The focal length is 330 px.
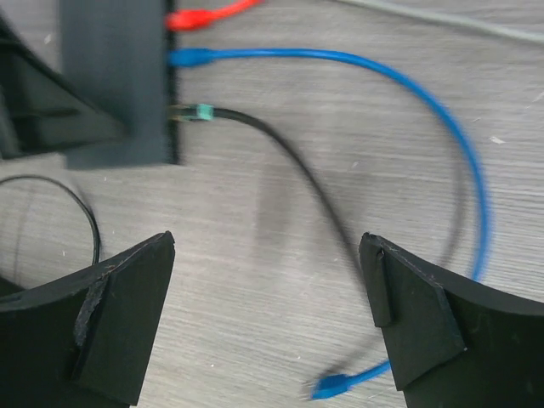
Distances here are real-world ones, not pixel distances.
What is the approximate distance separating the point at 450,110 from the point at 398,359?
0.615ft

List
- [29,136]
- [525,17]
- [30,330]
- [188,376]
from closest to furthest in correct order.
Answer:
1. [30,330]
2. [29,136]
3. [525,17]
4. [188,376]

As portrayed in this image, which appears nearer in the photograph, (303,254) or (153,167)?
(303,254)

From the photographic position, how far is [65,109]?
0.207 metres

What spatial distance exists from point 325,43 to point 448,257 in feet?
0.593

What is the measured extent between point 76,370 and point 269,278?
7.66 inches

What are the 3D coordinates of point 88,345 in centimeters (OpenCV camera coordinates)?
(-4.7, 3.6, 8.3)

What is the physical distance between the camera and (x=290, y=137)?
25.9 cm

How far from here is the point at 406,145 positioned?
0.239 meters

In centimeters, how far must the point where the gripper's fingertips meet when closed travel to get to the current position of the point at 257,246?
12.1

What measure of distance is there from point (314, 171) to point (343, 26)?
109 millimetres

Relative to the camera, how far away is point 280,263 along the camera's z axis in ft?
0.867

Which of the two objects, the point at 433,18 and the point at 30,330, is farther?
the point at 433,18

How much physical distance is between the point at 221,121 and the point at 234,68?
1.73 inches

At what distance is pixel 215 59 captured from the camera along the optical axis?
0.271 metres

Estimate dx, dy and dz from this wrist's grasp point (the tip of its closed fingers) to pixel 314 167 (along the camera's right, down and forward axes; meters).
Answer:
(0.035, -0.045, 0.106)

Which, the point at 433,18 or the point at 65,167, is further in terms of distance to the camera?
the point at 65,167

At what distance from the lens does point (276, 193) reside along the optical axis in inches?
10.36

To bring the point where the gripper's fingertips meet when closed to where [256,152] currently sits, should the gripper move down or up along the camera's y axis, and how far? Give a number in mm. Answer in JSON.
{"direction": "up", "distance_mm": 59}

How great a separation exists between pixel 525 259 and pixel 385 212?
0.096 m

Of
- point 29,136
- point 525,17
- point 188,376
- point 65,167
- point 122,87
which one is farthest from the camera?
point 65,167

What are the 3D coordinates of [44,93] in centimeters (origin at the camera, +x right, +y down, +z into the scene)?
(-13.7, -6.6, 19.8)

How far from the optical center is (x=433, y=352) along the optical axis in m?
0.086

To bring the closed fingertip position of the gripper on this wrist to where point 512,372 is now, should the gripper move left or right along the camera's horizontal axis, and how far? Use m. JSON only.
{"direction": "right", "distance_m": 0.046}

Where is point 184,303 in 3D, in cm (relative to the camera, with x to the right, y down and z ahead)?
(-7.6, 8.6, 28.6)

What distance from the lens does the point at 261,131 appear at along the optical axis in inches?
10.39

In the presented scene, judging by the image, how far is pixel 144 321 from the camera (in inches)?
4.64
